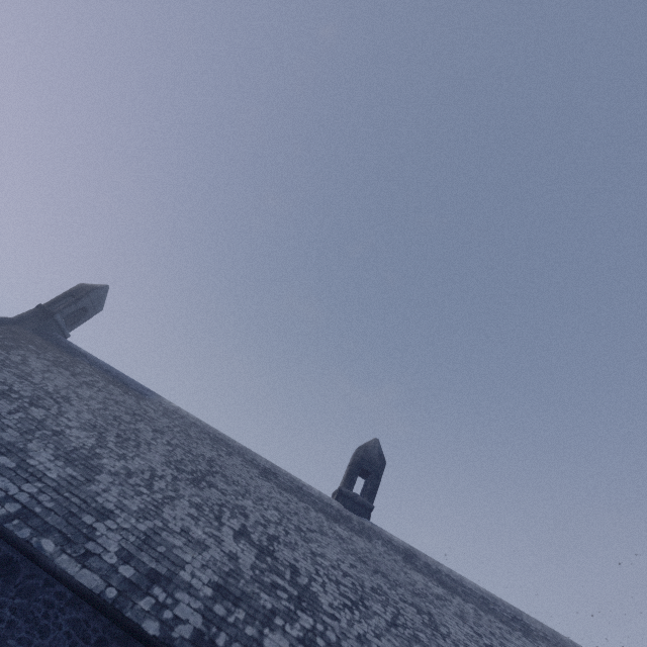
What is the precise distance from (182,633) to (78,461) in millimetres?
6051

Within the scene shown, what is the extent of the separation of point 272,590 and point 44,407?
10070 mm

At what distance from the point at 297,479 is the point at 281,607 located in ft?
22.0

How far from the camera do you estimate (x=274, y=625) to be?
8109mm

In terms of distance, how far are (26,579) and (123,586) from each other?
196 centimetres

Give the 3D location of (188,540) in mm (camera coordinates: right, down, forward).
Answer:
(-3869, 6216, 9273)

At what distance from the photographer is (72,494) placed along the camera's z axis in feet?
29.2

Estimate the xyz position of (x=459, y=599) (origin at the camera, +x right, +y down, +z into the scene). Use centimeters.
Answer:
(544, 1106, 1294)

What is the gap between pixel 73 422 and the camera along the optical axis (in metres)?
11.7

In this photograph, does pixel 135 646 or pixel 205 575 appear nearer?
pixel 135 646

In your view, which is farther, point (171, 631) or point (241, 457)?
point (241, 457)

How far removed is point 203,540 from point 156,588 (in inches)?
77.0

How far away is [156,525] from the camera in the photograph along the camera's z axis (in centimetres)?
924

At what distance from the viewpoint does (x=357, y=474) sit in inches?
638

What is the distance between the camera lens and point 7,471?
8656 mm

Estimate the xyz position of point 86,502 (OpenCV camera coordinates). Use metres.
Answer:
(-6.50, 4.92, 8.88)

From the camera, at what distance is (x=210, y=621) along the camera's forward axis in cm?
750

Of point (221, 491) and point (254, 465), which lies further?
point (254, 465)

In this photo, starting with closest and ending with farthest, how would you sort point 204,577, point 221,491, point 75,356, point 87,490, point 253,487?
point 204,577
point 87,490
point 221,491
point 253,487
point 75,356

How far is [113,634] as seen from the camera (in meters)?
6.70

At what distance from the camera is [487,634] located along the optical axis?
11734 millimetres

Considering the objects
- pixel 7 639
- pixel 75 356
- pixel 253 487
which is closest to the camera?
pixel 7 639

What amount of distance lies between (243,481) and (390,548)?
7.06 meters
